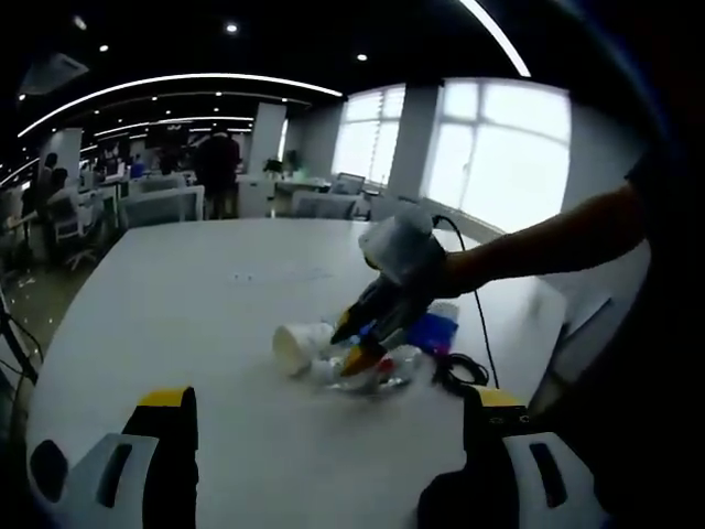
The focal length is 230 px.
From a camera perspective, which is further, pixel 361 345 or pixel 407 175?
pixel 407 175

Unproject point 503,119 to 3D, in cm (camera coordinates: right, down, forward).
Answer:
(164.1, -164.2, 156.6)

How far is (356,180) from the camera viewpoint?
2.31m

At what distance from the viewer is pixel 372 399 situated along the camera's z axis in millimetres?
303

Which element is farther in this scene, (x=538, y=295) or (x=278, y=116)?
(x=278, y=116)

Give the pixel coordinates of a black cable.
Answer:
(461, 370)

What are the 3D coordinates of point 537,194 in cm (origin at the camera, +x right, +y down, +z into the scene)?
(177.2, -77.4, 150.9)

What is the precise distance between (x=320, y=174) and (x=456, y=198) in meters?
3.31

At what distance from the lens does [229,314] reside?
0.41m

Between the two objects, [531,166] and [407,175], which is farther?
[407,175]

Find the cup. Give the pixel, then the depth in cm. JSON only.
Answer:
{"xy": [300, 344], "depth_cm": 31.4}

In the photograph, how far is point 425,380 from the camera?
1.123ft

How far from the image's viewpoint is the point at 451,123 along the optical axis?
2.15m

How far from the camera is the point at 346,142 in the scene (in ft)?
13.00

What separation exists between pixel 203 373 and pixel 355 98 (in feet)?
15.83

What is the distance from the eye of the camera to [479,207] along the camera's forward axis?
212.7 centimetres

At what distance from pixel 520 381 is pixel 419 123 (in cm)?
313.7

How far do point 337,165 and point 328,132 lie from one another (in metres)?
0.86

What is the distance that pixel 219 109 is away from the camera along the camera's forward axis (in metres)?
3.69
